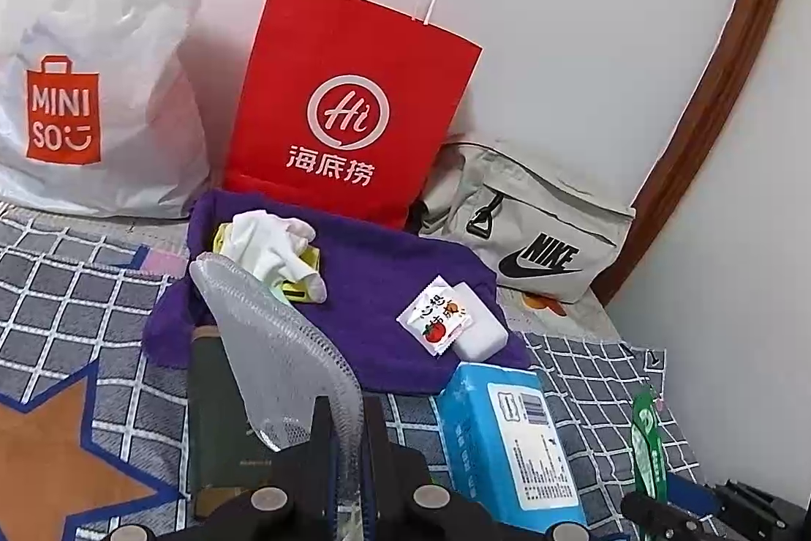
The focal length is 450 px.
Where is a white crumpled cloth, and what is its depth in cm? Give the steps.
Location: (272, 241)
Endpoints: (233, 218), (325, 285)
Size in the image = sqrt((325 - 233)**2 + (285 - 218)**2) = 114 px
Physical size ~ 10.0 cm
Distance = focal length * physical size / size in the image = 450 * 10.0 / 114 = 39.5 cm
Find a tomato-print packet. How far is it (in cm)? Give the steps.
Location: (447, 329)
Endpoints: (416, 296), (457, 336)
Size in the image = sqrt((457 - 416)**2 + (336 - 296)**2) = 57 px
Physical size ~ 5.9 cm
Distance = focal length * physical size / size in the image = 450 * 5.9 / 57 = 46.6 cm
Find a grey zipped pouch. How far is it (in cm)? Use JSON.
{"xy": [535, 227], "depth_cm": 54.3}
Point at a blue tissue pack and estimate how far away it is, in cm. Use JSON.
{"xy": [513, 446], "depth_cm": 31.1}
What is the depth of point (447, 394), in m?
0.379
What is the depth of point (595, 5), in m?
0.469
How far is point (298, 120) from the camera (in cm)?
44.3
